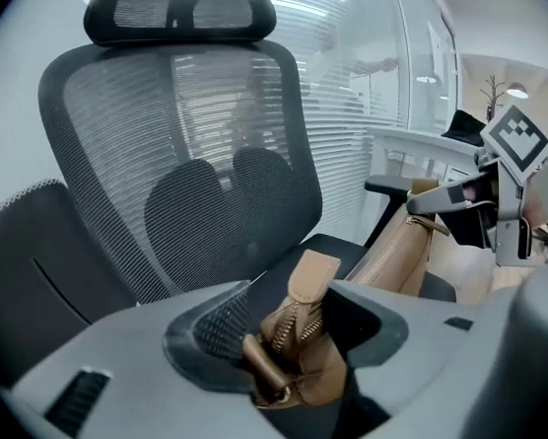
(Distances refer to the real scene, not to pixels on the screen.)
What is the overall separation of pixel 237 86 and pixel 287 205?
10.72 inches

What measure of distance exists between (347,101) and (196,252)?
62.4 centimetres

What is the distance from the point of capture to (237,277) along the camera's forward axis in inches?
11.59

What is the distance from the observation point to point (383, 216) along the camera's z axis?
32.6 cm

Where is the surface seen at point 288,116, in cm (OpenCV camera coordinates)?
(3.0, -23.7, 29.8)

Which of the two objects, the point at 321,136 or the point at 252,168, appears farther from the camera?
the point at 321,136

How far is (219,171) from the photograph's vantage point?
23.3 cm

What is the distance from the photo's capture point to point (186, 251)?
21.7 cm

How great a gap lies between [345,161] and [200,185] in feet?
1.71

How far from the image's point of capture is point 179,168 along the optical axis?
20.0 cm

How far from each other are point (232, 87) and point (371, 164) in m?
0.61

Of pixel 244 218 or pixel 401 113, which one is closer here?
pixel 244 218

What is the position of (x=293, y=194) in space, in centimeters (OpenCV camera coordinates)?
(4.4, -5.7, 33.5)

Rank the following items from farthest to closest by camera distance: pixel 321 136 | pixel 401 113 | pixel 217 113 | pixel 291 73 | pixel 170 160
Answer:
1. pixel 401 113
2. pixel 321 136
3. pixel 291 73
4. pixel 217 113
5. pixel 170 160

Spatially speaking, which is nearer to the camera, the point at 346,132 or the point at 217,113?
the point at 217,113

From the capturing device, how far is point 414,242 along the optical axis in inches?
5.04

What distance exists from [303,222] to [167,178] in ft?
1.01

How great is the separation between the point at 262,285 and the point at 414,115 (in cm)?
116.5

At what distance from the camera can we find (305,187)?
13.93 inches

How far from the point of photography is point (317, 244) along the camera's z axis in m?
0.43

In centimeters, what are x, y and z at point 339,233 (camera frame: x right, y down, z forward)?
(32.3, 7.2, 69.6)

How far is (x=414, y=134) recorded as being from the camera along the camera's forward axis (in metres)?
0.32

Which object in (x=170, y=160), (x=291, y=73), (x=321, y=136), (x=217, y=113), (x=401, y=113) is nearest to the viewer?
(x=170, y=160)
